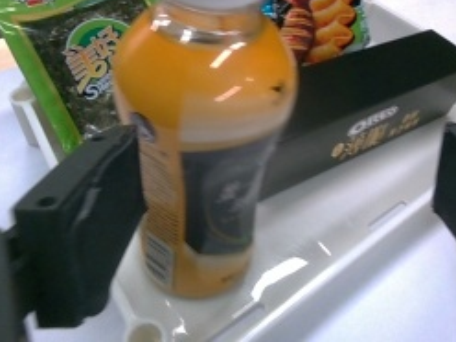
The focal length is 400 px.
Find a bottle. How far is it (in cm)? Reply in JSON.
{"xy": [205, 78], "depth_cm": 11.1}
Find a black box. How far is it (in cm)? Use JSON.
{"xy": [377, 91], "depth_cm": 24.5}
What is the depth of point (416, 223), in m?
0.244
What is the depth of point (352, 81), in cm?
24.8
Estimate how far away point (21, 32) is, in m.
0.228
